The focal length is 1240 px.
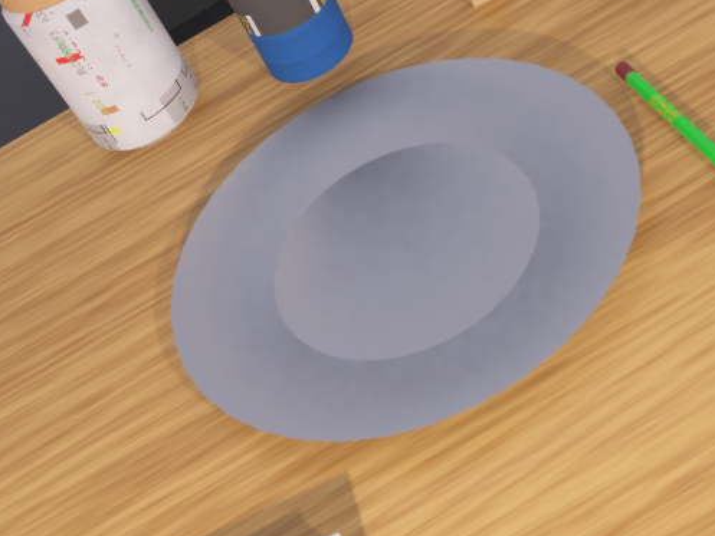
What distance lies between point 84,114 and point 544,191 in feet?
1.033

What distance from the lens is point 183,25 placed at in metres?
2.302

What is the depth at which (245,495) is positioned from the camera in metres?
0.590

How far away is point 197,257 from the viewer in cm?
69.0

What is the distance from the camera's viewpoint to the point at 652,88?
0.651 metres

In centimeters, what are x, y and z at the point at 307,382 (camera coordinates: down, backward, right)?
(5.6, -60.7, -2.4)

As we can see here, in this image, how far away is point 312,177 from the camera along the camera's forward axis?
71.0cm

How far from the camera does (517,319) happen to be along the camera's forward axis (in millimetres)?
582

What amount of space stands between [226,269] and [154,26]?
7.34 inches

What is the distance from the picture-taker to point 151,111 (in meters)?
0.785

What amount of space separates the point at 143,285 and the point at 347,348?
157 mm

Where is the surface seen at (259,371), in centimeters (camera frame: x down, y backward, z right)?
(5.2, -62.2, -4.9)

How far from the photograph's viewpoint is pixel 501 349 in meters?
0.571

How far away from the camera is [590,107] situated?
646 millimetres

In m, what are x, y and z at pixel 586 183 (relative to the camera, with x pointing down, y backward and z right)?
(-0.043, -0.619, 0.115)
